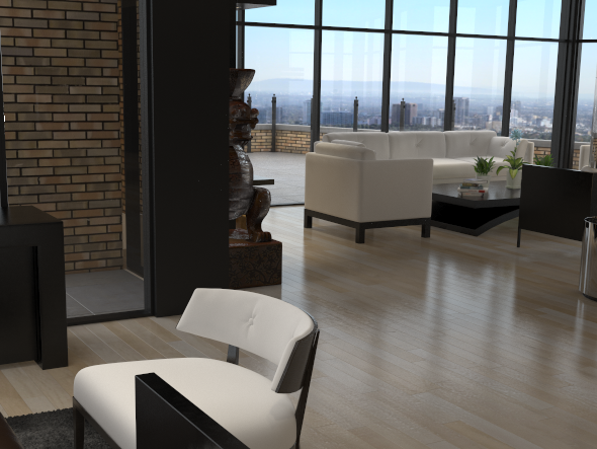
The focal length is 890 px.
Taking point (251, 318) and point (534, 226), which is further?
point (534, 226)

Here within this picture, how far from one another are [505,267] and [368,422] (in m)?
3.64

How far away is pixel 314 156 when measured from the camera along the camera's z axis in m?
8.63

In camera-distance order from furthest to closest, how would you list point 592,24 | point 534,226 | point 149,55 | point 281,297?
point 592,24
point 534,226
point 281,297
point 149,55

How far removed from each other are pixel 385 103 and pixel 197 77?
19.3ft

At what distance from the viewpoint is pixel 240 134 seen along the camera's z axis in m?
6.17

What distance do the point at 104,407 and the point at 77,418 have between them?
36cm

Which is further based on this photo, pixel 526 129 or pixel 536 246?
pixel 526 129

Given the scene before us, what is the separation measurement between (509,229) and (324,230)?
190 centimetres

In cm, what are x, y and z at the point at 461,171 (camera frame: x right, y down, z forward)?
(191, -61, 1047)

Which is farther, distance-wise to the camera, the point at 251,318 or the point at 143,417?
the point at 251,318

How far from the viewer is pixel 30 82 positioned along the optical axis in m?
4.97

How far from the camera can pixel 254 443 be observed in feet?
8.77

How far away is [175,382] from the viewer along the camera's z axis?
2.92m

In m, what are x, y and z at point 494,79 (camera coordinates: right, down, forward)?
(2.57, -1.89, 11.78)

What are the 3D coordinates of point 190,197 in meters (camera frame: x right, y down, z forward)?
(-0.65, -0.16, 5.44)

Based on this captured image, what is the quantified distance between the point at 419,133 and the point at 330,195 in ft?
9.38

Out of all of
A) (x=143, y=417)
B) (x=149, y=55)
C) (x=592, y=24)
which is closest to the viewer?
(x=143, y=417)

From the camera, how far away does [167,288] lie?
5.45 metres

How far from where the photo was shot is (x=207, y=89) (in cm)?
539

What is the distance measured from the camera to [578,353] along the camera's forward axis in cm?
486

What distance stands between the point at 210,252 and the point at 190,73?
3.59ft

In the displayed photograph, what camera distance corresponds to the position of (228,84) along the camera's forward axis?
5.45 metres
